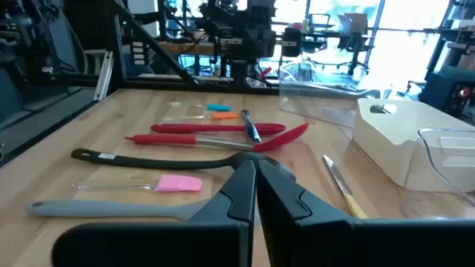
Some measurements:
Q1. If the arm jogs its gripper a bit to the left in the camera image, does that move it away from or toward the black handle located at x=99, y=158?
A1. toward

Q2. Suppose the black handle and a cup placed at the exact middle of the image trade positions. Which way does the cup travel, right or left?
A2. left

